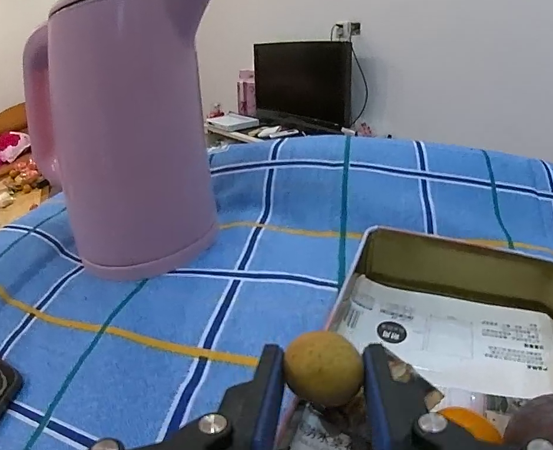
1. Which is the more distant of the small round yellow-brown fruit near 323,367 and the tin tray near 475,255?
tin tray
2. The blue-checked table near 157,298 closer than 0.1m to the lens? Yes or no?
No.
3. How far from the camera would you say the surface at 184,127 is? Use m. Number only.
0.264
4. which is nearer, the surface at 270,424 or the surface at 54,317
surface at 270,424
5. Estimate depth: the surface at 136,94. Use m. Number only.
0.226
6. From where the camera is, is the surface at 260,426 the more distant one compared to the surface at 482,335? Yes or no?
No.
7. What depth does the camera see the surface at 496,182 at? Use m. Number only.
0.326
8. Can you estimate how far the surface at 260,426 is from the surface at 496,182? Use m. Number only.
0.355
